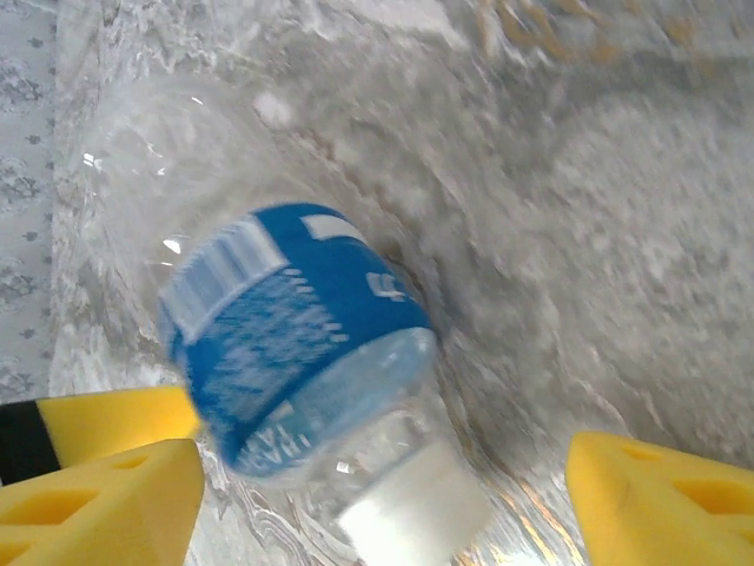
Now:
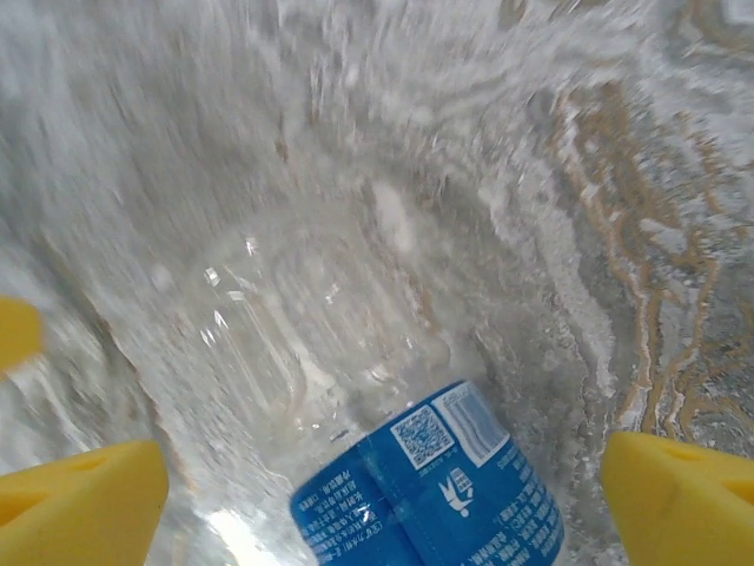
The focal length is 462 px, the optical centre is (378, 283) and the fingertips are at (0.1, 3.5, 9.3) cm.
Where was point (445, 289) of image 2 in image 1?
[321, 114]
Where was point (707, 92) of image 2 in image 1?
out of view
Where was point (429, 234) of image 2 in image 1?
[294, 92]
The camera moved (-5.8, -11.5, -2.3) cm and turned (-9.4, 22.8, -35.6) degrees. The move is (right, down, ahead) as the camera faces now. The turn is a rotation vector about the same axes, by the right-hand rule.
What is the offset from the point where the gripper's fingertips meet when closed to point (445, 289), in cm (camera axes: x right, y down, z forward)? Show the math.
Same point in image 1: (321, 114)
Lens distortion: small
Without the rotation = (321, 114) rotated by (9.4, -22.8, 35.6) degrees = (277, -57)
Disparity in y = -57 - 289 = -346 px
Pixels from centre = -57 - 283 = -340 px
Depth = (focal length * move down - pixels from centre * move ahead) / disparity = (462 * (-11.5) - (-340) * (-2.3)) / (-346) = (-5313 - 782) / (-346) = -6095 / (-346) = 17.6 cm
Right of the camera = (x - centre x) * depth / focal length = (445 - 378) * 17.6 / 462 = 2.6 cm
Down from the camera = (y - centre y) * depth / focal length = (289 - 283) * 17.6 / 462 = 0.2 cm
Offset = (right, down, depth) - fingertips = (2.6, 0.2, 17.6) - (0.1, 3.5, 9.3) = (2.5, -3.3, 8.3) cm
Would the fingertips close on that exact spot? no
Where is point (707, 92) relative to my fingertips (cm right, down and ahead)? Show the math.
Same point in image 1: out of view, so can't triangulate
Depth: about 16.1 cm
Right of the camera: about 11.6 cm
Down from the camera: about -6.8 cm
Offset = (right, down, depth) - fingertips = (11.6, -6.8, 16.1) - (0.1, 3.5, 9.3) = (11.5, -10.3, 6.8) cm
Would the fingertips close on that exact spot? no
